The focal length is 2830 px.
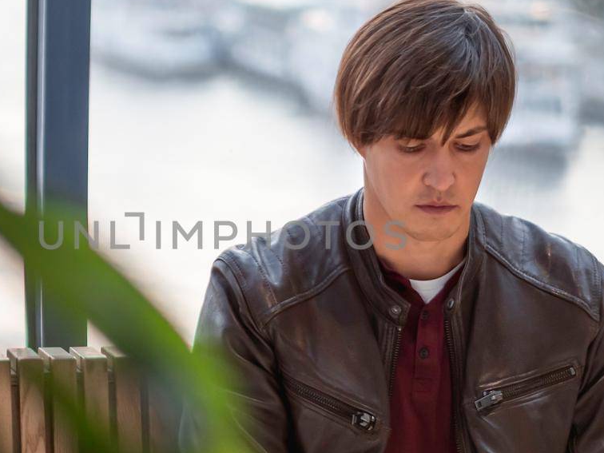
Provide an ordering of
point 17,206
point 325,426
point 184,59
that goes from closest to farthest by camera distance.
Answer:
point 17,206, point 325,426, point 184,59

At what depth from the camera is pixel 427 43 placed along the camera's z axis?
4.66 metres

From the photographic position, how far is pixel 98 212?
428 mm

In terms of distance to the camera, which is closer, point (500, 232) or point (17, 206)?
point (17, 206)

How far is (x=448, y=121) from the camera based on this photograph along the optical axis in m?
4.66

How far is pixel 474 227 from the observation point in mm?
4995

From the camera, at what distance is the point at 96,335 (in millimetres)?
387

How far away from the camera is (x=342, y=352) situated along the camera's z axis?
4648 millimetres

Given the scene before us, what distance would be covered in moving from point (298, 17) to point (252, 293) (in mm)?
2112

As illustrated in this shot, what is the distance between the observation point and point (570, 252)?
510 cm

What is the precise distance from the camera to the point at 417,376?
4706 mm

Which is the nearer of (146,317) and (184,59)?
(146,317)

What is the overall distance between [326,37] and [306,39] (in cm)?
5

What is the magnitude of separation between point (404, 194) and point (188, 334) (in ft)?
14.1

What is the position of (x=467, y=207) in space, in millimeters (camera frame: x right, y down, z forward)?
(281, -32, 4807)

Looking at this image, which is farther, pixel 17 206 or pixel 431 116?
pixel 431 116

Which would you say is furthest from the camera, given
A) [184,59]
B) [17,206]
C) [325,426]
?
[184,59]

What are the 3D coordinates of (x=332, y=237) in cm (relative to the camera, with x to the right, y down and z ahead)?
(5, 2, 487)

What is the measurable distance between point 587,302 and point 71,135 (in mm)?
1646

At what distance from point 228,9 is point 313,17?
0.78ft

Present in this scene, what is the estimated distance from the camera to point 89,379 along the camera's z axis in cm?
47

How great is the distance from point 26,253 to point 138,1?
20.2 feet

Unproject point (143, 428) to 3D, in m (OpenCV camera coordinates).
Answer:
(-0.02, 0.03, 0.38)
